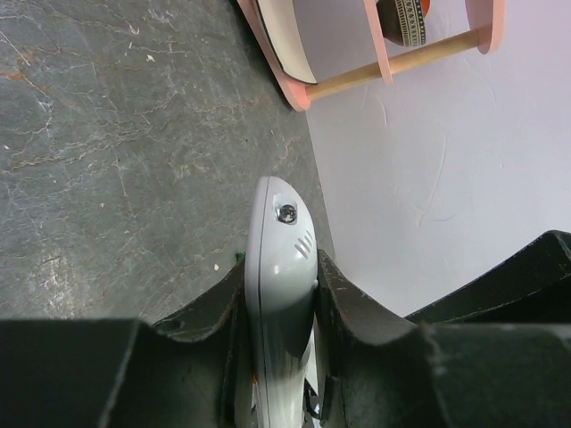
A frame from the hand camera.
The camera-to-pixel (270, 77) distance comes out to 607 millimetres.
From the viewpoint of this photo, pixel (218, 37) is 449 millimetres away.
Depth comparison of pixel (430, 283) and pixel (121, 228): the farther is pixel (430, 283).
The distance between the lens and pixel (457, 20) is 695 millimetres.
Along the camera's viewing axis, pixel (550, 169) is 673 millimetres out.
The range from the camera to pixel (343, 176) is 795 millimetres.
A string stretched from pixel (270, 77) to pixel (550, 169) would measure 564 millimetres.
